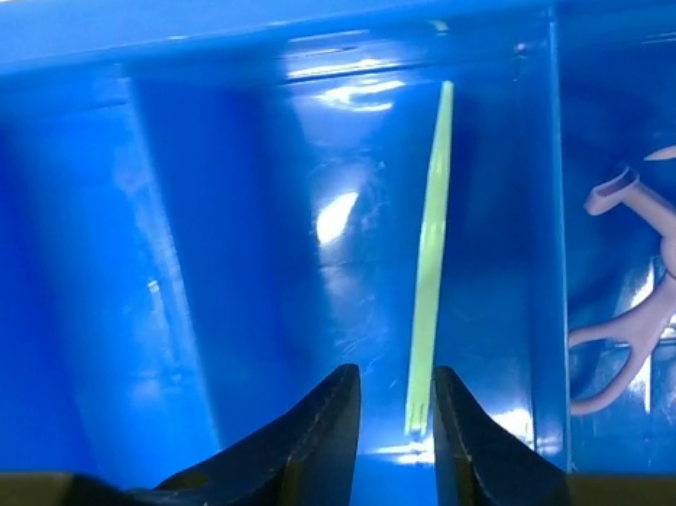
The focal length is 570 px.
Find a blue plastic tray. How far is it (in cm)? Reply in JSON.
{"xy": [183, 159], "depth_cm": 13.2}
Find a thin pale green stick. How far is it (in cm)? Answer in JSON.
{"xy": [440, 158], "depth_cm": 15.8}
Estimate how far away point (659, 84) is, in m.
0.155
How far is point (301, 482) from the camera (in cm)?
8.2
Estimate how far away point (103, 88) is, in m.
0.159
